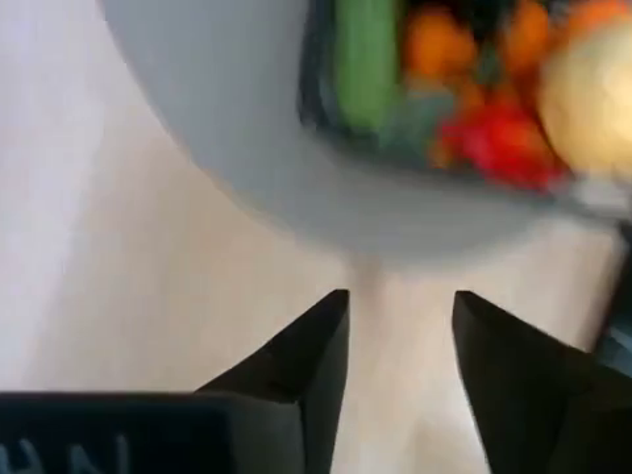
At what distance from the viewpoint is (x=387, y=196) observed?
10.39 inches

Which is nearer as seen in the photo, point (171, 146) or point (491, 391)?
point (491, 391)

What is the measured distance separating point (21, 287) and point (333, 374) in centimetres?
18.9

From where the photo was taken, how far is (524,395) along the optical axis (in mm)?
64

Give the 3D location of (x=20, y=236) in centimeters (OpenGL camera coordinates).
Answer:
(-13.5, 0.0, -20.9)

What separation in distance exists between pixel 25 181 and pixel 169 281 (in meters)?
0.077

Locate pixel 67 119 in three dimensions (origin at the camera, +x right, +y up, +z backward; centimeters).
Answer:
(-11.2, 5.4, -20.7)

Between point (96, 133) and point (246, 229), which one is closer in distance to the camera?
point (96, 133)

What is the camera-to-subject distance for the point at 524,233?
309 millimetres

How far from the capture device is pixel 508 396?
2.74 inches

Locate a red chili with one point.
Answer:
[503,137]

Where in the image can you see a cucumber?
(365,59)

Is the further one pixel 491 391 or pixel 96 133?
pixel 96 133

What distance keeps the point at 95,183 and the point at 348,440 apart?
0.722ft

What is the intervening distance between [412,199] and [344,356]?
0.186 metres

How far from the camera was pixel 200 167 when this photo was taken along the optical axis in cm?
22.8

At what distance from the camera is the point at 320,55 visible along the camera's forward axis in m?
0.235

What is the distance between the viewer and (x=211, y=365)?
0.249 metres

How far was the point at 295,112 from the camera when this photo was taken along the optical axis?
23.7 cm
